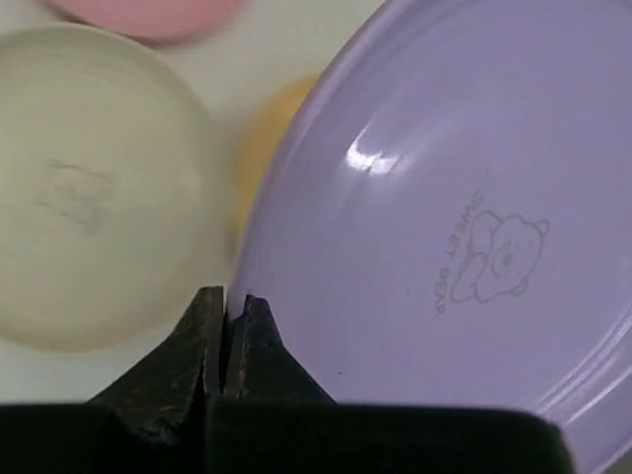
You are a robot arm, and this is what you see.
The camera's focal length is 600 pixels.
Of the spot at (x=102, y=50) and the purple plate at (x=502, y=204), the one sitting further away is the spot at (x=102, y=50).
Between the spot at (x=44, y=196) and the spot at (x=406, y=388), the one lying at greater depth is the spot at (x=44, y=196).
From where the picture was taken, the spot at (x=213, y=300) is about five inches away.
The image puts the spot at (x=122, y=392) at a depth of three inches.
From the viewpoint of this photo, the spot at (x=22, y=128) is fourteen inches away.
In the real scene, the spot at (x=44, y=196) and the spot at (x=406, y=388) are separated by ten inches, point to point.
